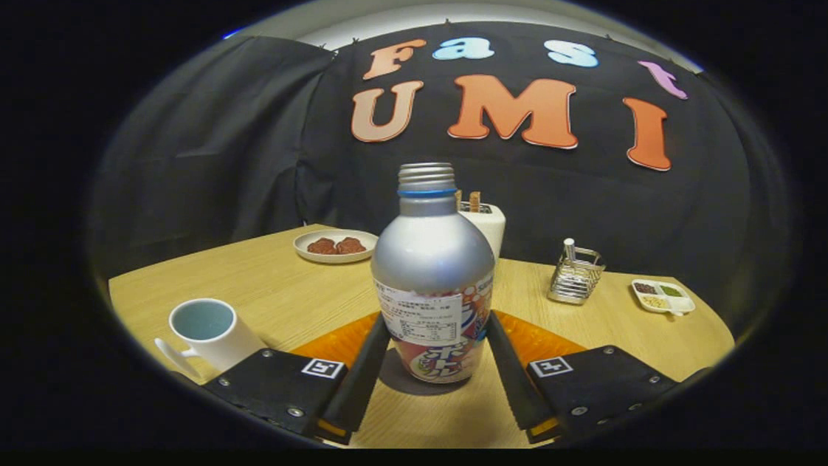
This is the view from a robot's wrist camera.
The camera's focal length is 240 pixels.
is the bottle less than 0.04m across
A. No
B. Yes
A
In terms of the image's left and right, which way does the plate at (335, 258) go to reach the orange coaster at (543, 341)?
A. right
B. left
A
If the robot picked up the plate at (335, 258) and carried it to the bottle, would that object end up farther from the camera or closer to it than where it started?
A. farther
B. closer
B
